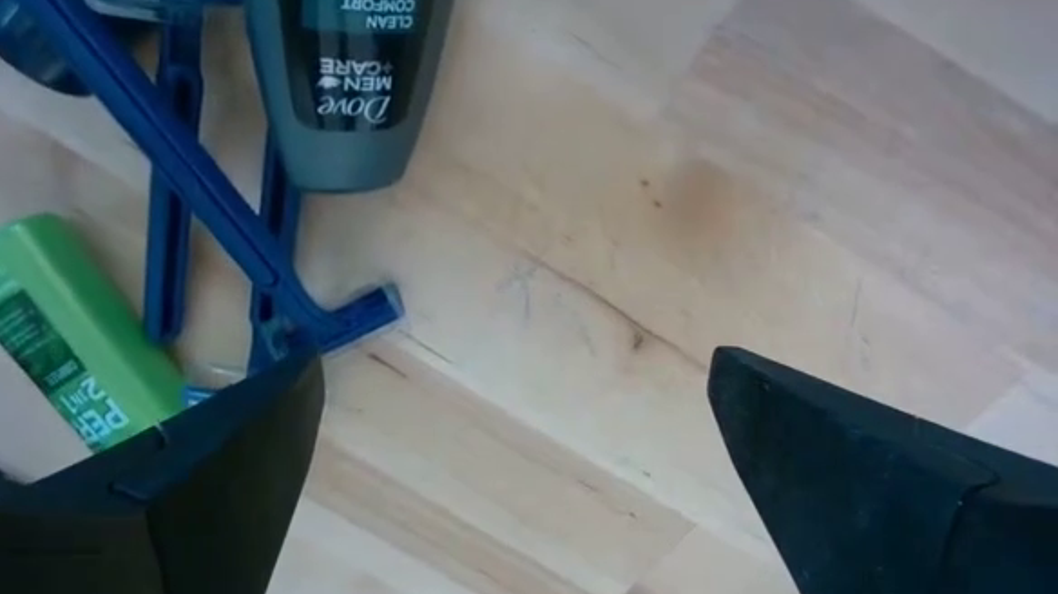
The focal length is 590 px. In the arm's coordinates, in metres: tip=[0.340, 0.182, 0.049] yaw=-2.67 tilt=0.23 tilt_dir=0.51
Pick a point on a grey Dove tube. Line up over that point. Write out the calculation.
Grey Dove tube: pixel (352, 67)
Going straight down, the gripper lands at: (563, 278)
Offset right in the picture ≈ -0.044 m
Offset up in the picture ≈ 0.054 m
Picture right, in the arm's axes = (cos(yaw), sin(yaw)) = (cos(-2.67), sin(-2.67)) = (-0.891, -0.454)
Picture up, in the arm's axes = (-sin(yaw), cos(yaw)) = (0.454, -0.891)
Move = offset right * picture right + offset up * picture up = -0.044 * (-0.891, -0.454) + 0.054 * (0.454, -0.891) = (0.064, -0.028) m
Goal = tip + move = (0.340, 0.182) + (0.064, -0.028) = (0.404, 0.154) m
Length of the move = sqrt(0.064^2 + (-0.028)^2) = 0.070 m
Lined up to begin with (within 0.02 m)? 0.070 >= 0.02, so no
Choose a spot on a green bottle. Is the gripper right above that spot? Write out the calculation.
Green bottle: pixel (55, 330)
Going straight down, the gripper lands at: (563, 278)
Offset right in the picture ≈ -0.140 m
Offset up in the picture ≈ -0.016 m
Picture right, in the arm's axes = (cos(yaw), sin(yaw)) = (cos(-2.67), sin(-2.67)) = (-0.891, -0.454)
Picture up, in the arm's axes = (-sin(yaw), cos(yaw)) = (0.454, -0.891)
Move = offset right * picture right + offset up * picture up = -0.140 * (-0.891, -0.454) + (-0.016) * (0.454, -0.891) = (0.117, 0.078) m
Goal = tip + move = (0.340, 0.182) + (0.117, 0.078) = (0.457, 0.260) m
Length of the move = sqrt(0.117^2 + 0.078^2) = 0.141 m
Lined up (within 0.02 m)? 0.141 >= 0.02, so no
